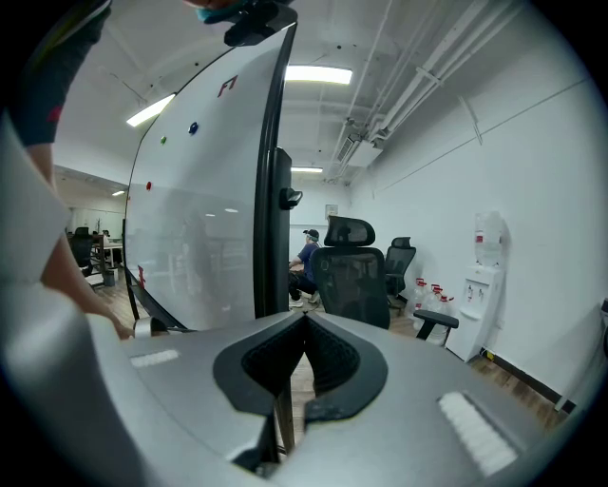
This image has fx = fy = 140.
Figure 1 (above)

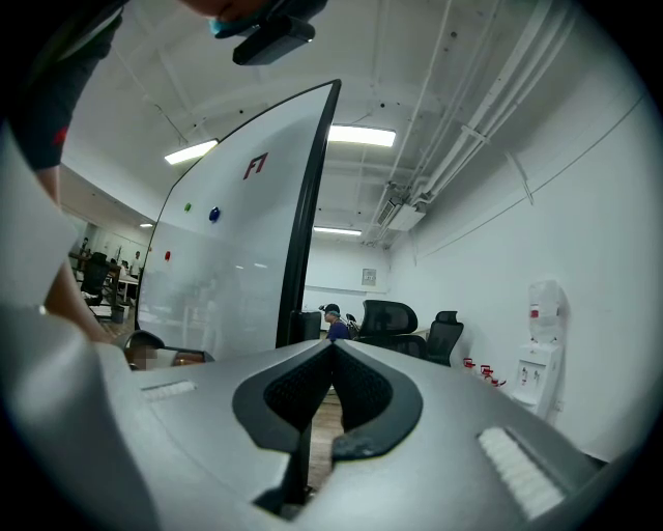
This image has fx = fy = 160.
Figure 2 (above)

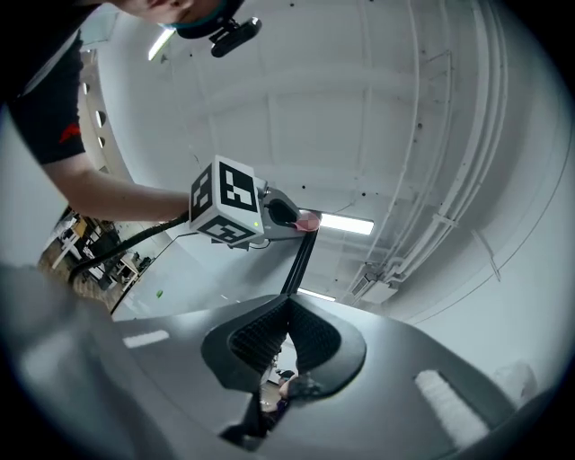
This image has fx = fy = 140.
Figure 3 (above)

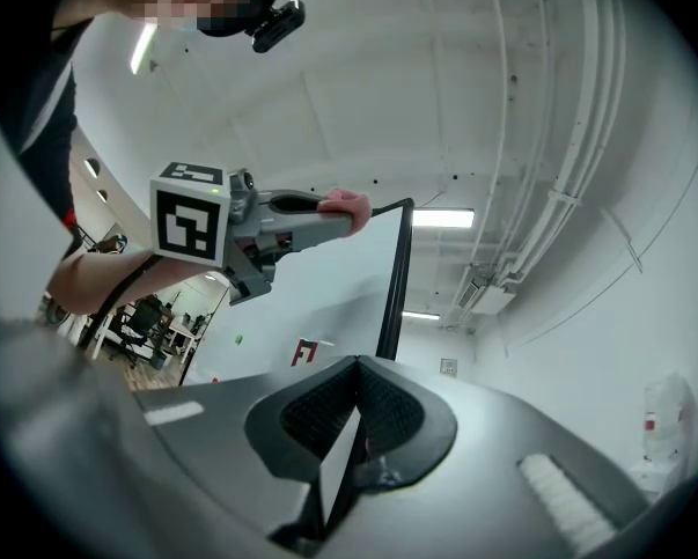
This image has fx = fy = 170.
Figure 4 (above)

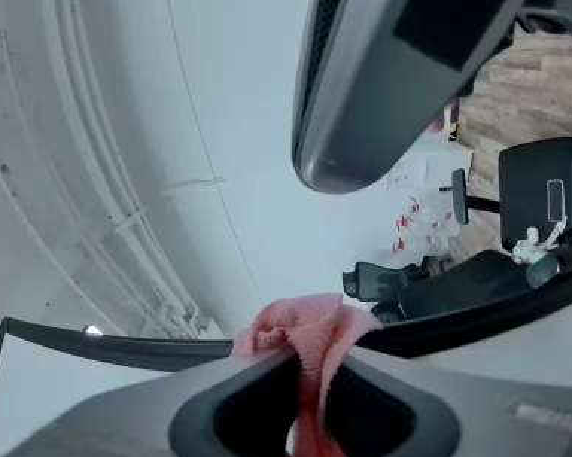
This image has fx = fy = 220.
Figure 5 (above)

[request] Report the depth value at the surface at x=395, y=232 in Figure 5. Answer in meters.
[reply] 2.11
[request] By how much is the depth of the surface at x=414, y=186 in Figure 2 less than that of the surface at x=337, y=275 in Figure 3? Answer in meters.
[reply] 1.19
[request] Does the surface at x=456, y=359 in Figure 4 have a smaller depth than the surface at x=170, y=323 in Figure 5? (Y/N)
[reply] N.
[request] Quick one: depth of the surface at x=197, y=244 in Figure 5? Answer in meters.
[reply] 2.40
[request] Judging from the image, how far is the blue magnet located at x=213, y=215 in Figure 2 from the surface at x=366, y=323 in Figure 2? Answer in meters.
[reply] 0.69
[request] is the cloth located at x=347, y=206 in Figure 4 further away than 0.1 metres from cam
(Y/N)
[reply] Y.
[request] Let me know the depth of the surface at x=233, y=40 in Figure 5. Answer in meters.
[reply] 1.34
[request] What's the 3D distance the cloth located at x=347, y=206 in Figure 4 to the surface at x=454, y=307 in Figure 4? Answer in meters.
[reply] 4.22
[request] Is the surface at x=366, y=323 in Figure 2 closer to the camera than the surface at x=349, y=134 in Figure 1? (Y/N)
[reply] Y.
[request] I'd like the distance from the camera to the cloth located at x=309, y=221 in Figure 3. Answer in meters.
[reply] 0.26
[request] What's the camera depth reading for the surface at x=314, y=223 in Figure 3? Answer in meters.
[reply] 0.26
